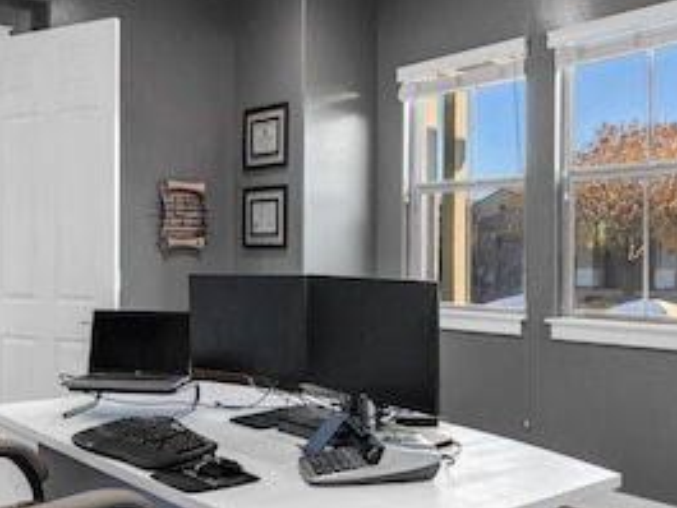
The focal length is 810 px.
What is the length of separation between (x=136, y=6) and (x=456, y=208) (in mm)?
2166

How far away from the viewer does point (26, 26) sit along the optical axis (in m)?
4.31

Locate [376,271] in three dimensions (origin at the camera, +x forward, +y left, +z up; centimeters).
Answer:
(492, -22, -11)

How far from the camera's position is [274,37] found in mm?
4752

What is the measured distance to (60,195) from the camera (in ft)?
13.0

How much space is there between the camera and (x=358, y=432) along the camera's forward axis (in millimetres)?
2019

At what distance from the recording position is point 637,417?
3.74m

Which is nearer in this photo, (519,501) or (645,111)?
(519,501)

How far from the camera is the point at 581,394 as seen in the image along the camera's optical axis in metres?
3.95

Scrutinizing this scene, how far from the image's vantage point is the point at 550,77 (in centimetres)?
411

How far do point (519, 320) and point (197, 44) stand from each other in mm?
2482

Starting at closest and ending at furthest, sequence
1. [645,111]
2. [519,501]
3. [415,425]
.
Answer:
[519,501], [415,425], [645,111]

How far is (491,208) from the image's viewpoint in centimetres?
449

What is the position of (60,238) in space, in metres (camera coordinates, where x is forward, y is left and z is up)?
(3.93, 1.38, 0.08)

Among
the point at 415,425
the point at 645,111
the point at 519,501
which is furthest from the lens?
the point at 645,111

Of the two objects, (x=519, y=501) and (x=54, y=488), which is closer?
(x=519, y=501)

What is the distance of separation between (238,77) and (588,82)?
2078 millimetres

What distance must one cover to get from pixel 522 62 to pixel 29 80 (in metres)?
2.52

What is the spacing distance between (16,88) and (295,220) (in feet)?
5.39

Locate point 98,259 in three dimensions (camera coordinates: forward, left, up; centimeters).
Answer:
(383, 116, -2)

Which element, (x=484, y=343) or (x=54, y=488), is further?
(x=484, y=343)

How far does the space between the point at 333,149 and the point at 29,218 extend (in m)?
1.73

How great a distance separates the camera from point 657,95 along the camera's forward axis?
12.4ft
